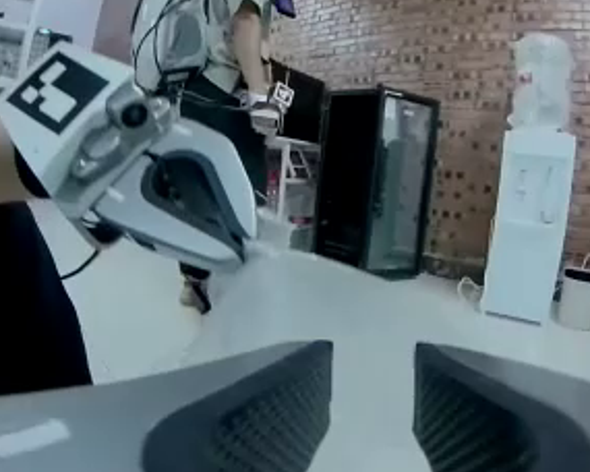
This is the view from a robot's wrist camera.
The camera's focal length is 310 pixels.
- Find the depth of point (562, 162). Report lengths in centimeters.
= 92.2
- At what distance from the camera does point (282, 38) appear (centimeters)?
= 228.4
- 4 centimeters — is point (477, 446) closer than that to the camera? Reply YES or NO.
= NO.
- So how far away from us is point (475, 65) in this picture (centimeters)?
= 139.6
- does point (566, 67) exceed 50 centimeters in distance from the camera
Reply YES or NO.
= YES.
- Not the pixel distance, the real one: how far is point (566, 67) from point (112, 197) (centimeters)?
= 162.3
